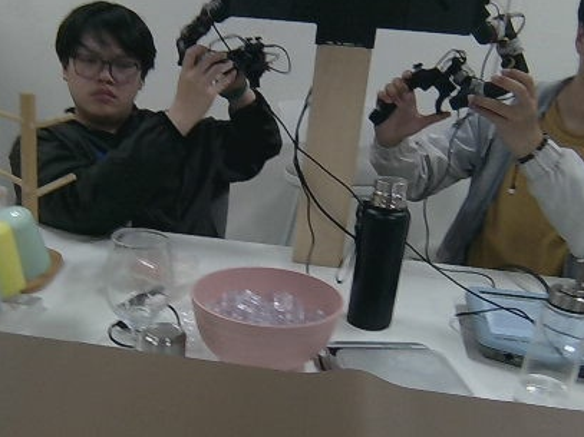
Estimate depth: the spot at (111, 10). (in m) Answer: About 1.232 m
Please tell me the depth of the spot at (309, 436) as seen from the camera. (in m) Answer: About 0.537 m
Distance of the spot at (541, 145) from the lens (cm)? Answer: About 112.4 cm
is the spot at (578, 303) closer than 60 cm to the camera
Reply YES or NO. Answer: NO
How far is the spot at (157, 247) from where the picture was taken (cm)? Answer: About 106.2 cm
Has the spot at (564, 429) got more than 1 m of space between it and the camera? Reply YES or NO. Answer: NO
